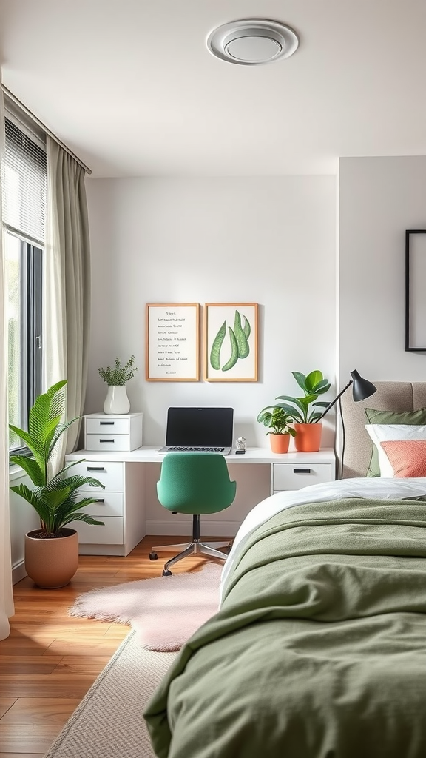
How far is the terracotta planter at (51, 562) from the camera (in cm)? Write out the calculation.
Endpoints: (62, 528), (62, 587)
Physical size ≈ 31.9 cm
Apparent size = 587 − 528 = 59 px
Focal length ≈ 670 px
Depth = focal length × physical size / apparent size = 670 × 31.9 / 59 = 362.3 cm
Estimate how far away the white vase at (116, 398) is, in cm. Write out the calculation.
Endpoints: (116, 385), (116, 415)
Physical size ≈ 20.7 cm
Apparent size = 415 − 385 = 30 px
Depth = focal length × physical size / apparent size = 670 × 20.7 / 30 = 462.3 cm
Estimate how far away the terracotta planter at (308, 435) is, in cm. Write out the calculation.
Endpoints: (308, 423), (308, 452)
Physical size ≈ 19.8 cm
Apparent size = 452 − 423 = 29 px
Depth = focal length × physical size / apparent size = 670 × 19.8 / 29 = 457.4 cm
